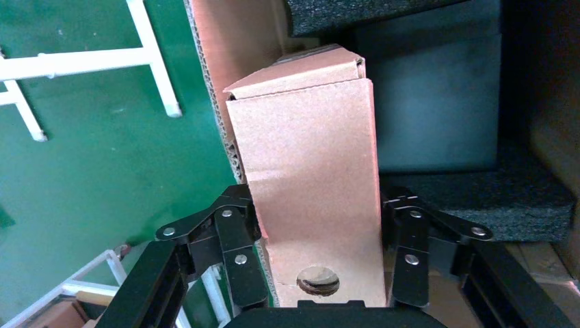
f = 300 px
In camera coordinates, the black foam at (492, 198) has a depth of three hundred forty-two millimetres.
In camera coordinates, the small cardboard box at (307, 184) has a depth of one hundred twenty-five millimetres.
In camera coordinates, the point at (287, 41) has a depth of three hundred thirty millimetres.
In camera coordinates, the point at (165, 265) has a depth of ninety-six millimetres.
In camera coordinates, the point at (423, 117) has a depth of three hundred ninety-two millimetres.
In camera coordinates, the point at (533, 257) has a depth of three hundred thirty-seven millimetres.
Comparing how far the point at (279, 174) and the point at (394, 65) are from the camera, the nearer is the point at (279, 174).
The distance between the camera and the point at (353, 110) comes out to one hundred nine millimetres.
